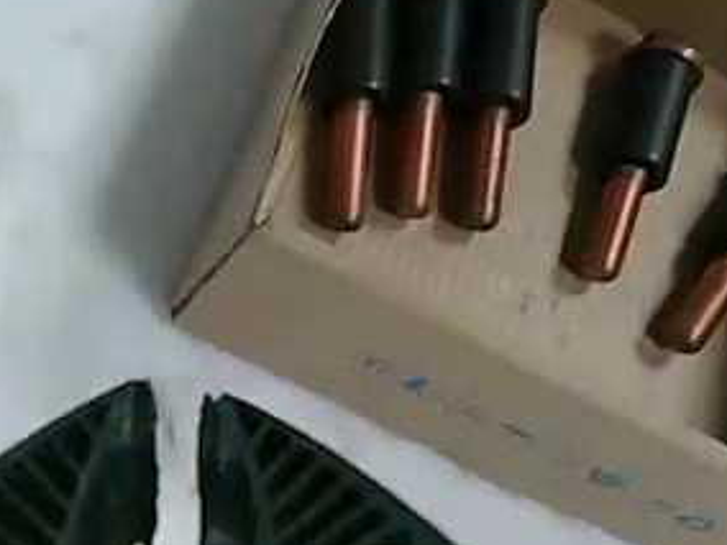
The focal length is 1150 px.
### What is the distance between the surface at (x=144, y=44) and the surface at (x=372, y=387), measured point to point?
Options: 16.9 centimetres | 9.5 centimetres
9.5 centimetres

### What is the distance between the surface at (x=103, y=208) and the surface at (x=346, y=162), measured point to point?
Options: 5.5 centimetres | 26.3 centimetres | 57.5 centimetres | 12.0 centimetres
5.5 centimetres

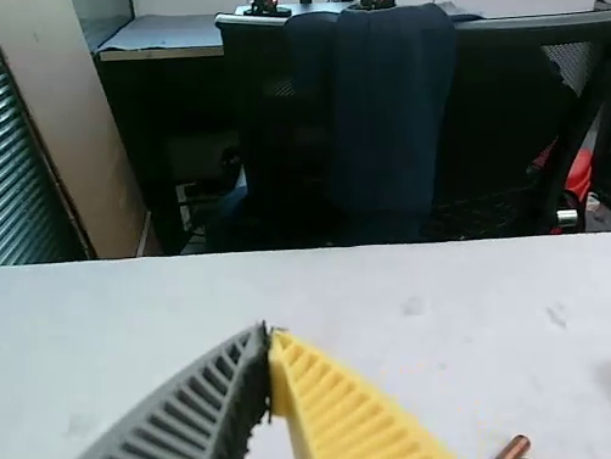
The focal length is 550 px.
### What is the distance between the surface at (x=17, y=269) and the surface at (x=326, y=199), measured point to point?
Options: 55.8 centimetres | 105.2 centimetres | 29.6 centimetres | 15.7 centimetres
29.6 centimetres

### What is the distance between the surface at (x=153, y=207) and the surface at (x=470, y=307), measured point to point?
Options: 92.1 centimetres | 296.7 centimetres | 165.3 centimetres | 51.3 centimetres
92.1 centimetres

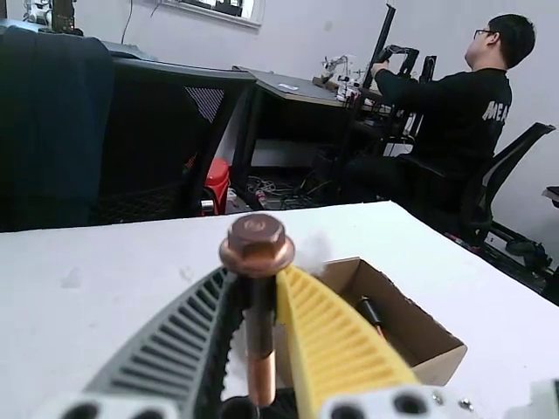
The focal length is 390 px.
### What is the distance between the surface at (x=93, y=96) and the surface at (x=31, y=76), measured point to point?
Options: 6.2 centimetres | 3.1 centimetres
6.2 centimetres

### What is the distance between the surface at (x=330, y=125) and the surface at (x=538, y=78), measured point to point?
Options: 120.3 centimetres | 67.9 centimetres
120.3 centimetres

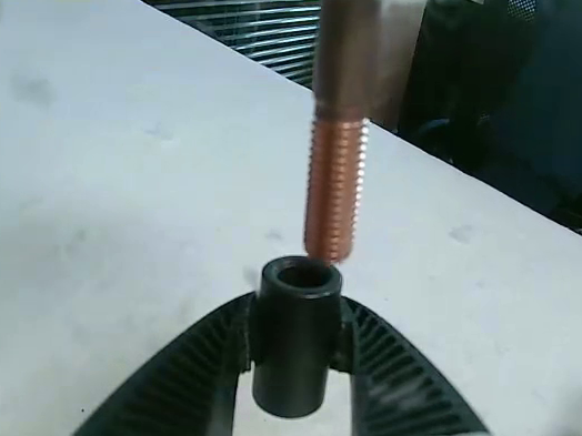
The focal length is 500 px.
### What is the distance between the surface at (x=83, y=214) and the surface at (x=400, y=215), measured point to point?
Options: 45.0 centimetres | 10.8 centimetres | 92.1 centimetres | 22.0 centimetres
22.0 centimetres

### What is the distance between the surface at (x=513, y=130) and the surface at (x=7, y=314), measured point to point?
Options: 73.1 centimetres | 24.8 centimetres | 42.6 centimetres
42.6 centimetres

